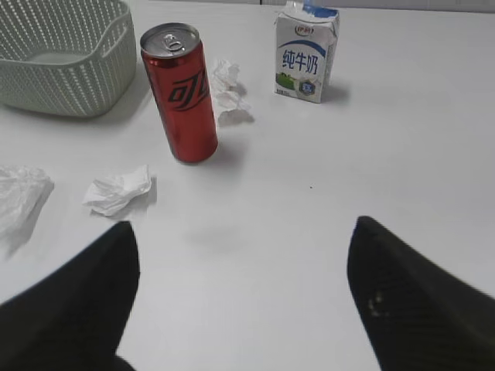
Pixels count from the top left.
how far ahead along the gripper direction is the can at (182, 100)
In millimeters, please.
259 mm.
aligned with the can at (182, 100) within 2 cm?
No.
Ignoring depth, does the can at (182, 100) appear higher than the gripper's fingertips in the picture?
Yes.
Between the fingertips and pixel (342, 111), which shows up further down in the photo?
The fingertips.
